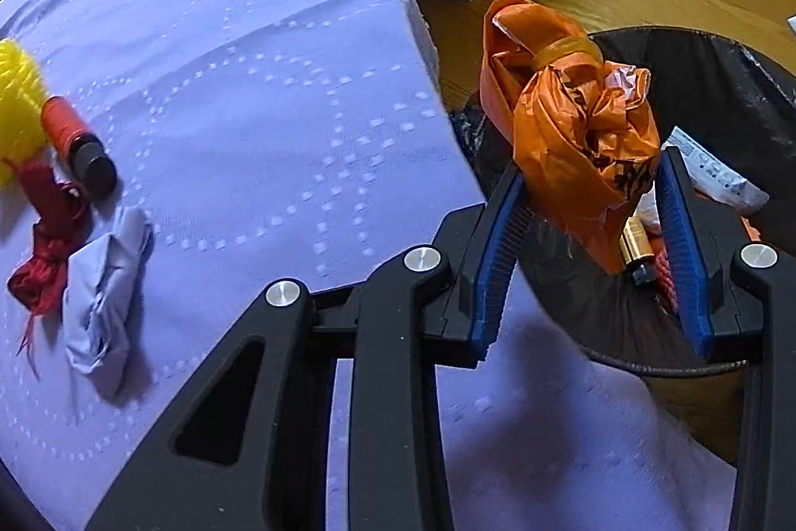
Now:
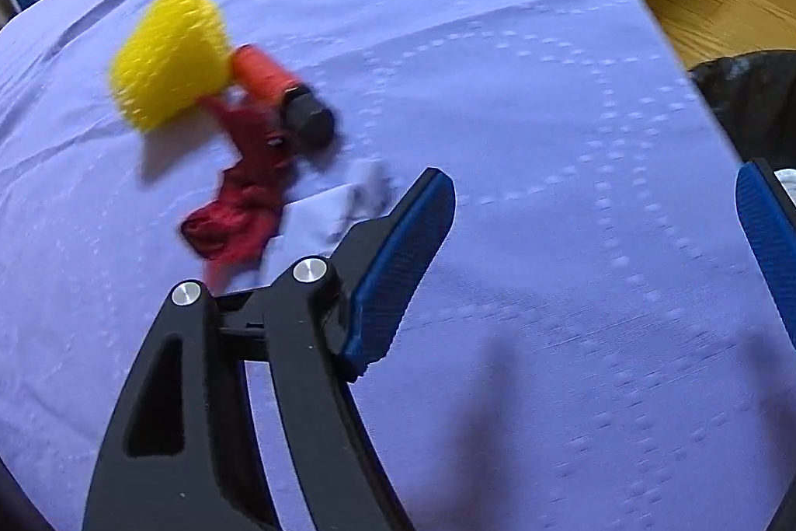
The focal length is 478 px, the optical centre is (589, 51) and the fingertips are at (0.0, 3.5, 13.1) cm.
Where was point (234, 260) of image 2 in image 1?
[45, 312]
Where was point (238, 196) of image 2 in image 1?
[45, 250]
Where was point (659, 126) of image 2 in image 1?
[386, 152]
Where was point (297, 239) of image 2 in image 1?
[78, 290]
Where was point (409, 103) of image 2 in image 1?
[173, 141]
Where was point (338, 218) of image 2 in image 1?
[100, 269]
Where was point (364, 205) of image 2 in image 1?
[122, 254]
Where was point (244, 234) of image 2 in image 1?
[50, 287]
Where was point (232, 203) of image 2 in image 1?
[43, 257]
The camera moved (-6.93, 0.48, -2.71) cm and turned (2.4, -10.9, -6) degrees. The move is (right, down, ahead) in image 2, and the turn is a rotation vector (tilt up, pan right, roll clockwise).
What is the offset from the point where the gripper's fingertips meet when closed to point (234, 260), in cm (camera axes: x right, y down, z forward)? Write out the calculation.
Same point in image 1: (45, 312)
Lens distortion: too large to triangulate
Depth by eye ≈ 11.8 cm
Right of the camera ≈ -12.2 cm
Down from the camera ≈ 7.2 cm
From the fingertips = (right, down, depth) - fingertips = (-12.2, 7.2, 11.8) - (0.0, 3.5, 13.1) = (-12.2, 3.7, -1.3) cm
Would closing now pinch that exact spot? no
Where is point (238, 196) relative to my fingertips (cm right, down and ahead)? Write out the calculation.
Same point in image 1: (45, 250)
Lens distortion: too large to triangulate
Depth by eye ≈ 13.7 cm
Right of the camera ≈ -13.2 cm
Down from the camera ≈ 5.4 cm
From the fingertips = (right, down, depth) - fingertips = (-13.2, 5.4, 13.7) - (0.0, 3.5, 13.1) = (-13.2, 1.9, 0.6) cm
Would closing now pinch that exact spot? no
